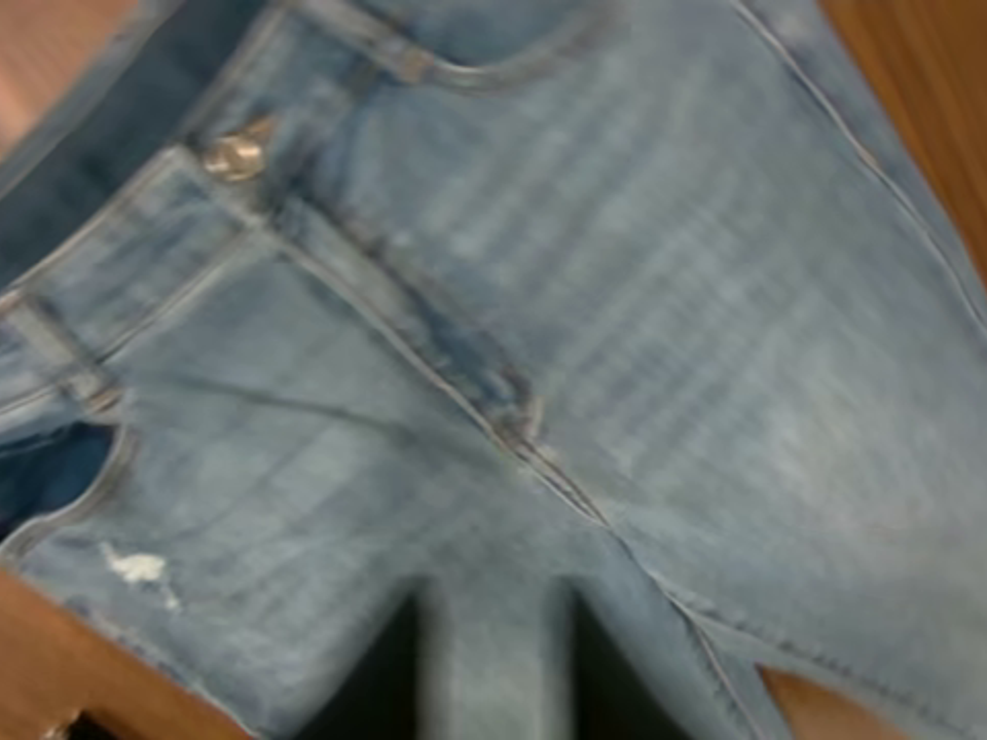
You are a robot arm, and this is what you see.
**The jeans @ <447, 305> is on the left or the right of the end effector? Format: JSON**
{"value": "left"}

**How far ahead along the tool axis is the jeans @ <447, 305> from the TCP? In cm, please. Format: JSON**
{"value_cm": 20.2}

